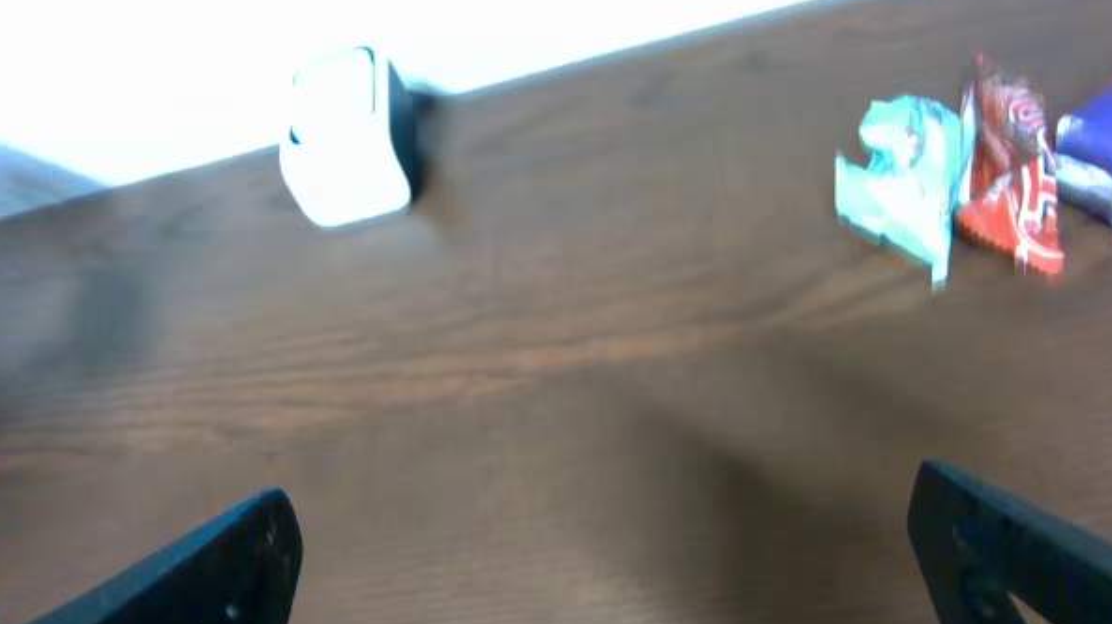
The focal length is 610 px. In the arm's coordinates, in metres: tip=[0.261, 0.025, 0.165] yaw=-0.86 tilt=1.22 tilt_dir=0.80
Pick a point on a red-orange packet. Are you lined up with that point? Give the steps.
Red-orange packet: pixel (1007, 218)
Where the gripper would land if lowered vertically: below the image
Gap right in the image ≈ 0.174 m
Gap up in the image ≈ 0.192 m
Image right, in the arm's axes = (cos(yaw), sin(yaw)) = (cos(-0.86), sin(-0.86)) = (0.652, -0.758)
Image up, in the arm's axes = (-sin(yaw), cos(yaw)) = (0.758, 0.652)
Move = gap right * image right + gap up * image up = 0.174 * (0.652, -0.758) + 0.192 * (0.758, 0.652) = (0.259, -0.007) m
Goal = tip + move = (0.261, 0.025) + (0.259, -0.007) = (0.520, 0.018) m
Length of the move = sqrt(0.259^2 + (-0.007)^2) = 0.259 m
Lined up (within 0.02 m)? 0.259 >= 0.02, so no
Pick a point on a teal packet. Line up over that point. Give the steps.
Teal packet: pixel (899, 199)
Where the gripper would land if lowered vertically: below the image
Gap right in the image ≈ 0.131 m
Gap up in the image ≈ 0.212 m
Image right, in the arm's axes = (cos(yaw), sin(yaw)) = (cos(-0.86), sin(-0.86)) = (0.652, -0.758)
Image up, in the arm's axes = (-sin(yaw), cos(yaw)) = (0.758, 0.652)
Move = gap right * image right + gap up * image up = 0.131 * (0.652, -0.758) + 0.212 * (0.758, 0.652) = (0.246, 0.039) m
Goal = tip + move = (0.261, 0.025) + (0.246, 0.039) = (0.507, 0.064) m
Length of the move = sqrt(0.246^2 + 0.039^2) = 0.249 m
Lined up to begin with (within 0.02 m)? 0.249 >= 0.02, so no
